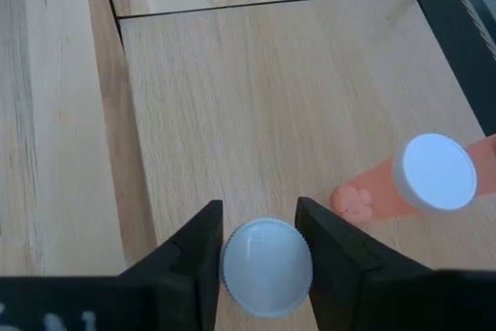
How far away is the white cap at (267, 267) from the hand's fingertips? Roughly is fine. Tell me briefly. The distance separating the white cap at (267, 267) from the fingertips is 3 cm.
